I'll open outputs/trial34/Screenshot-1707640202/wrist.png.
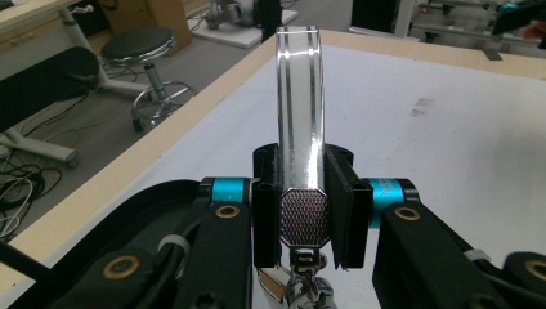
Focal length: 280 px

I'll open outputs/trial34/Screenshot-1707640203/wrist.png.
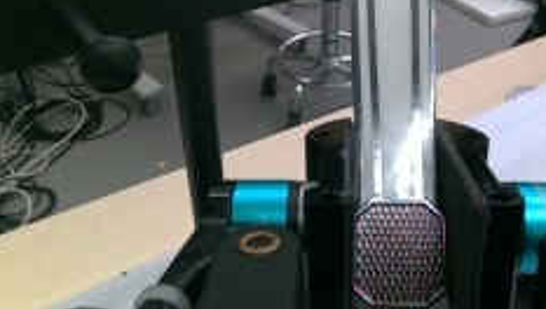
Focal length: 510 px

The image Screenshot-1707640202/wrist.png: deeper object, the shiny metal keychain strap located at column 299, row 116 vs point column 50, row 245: point column 50, row 245
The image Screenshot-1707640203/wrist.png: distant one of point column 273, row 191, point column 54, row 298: point column 54, row 298
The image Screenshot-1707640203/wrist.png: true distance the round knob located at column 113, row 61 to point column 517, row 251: 6.5 cm
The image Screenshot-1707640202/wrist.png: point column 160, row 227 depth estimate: 30.7 cm
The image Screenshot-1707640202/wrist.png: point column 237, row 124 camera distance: 42.7 cm
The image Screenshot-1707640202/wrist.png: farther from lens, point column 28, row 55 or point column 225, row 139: point column 28, row 55
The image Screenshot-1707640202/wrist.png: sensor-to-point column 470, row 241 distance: 26.7 cm
